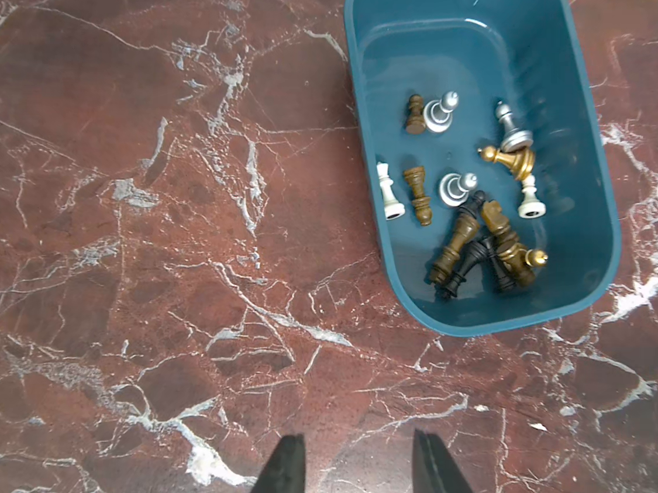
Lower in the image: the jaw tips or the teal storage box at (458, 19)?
the jaw tips
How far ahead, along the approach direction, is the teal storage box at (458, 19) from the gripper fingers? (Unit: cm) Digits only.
30.8
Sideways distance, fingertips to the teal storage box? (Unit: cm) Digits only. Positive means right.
+8.5
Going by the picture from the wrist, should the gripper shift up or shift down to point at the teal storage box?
up
